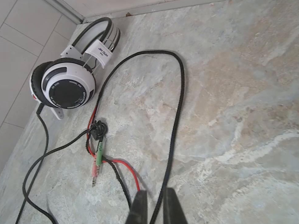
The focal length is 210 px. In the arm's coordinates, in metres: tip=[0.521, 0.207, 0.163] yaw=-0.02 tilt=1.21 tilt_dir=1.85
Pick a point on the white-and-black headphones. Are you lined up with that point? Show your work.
White-and-black headphones: at (67, 82)
Going straight down, the gripper lands at: (247, 222)
Error right in the picture: about -0.244 m
Error up in the picture: about 0.212 m
Picture right, in the arm's axes = (cos(yaw), sin(yaw)) = (cos(-0.02), sin(-0.02)) = (1.000, -0.020)
Picture up, in the arm's axes = (-sin(yaw), cos(yaw)) = (0.020, 1.000)
Move = error right * picture right + error up * picture up = -0.244 * (1.000, -0.020) + 0.212 * (0.020, 1.000) = (-0.240, 0.217) m
Target = tip + move = (0.521, 0.207) + (-0.240, 0.217) = (0.281, 0.424) m
Length of the move = sqrt((-0.240)^2 + 0.217^2) = 0.324 m
Lined up (within 0.02 m)? 0.324 >= 0.02, so no
